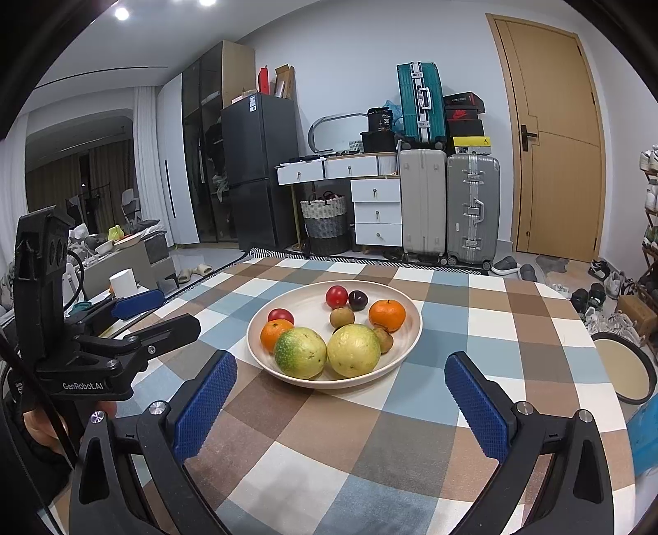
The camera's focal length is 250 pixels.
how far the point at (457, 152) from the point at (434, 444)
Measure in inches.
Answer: Around 87.1 in.
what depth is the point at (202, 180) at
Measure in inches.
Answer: It's roughly 126.6 in from the lens.
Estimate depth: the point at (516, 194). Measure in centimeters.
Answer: About 223.3 cm from the camera.
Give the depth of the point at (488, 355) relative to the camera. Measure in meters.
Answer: About 0.251 m.
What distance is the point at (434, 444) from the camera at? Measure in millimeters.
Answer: Roughly 167 mm.
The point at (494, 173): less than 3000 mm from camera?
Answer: yes
